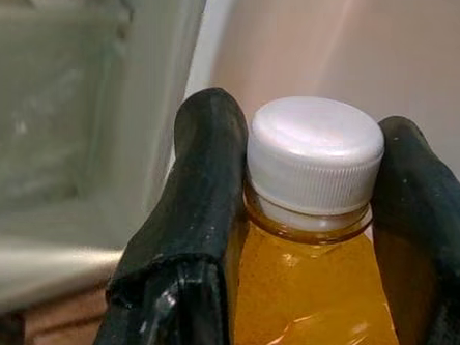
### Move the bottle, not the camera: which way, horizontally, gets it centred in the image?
left

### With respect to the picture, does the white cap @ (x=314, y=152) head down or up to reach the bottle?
down

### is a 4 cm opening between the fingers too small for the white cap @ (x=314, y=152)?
no

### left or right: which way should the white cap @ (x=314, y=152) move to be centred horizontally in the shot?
left

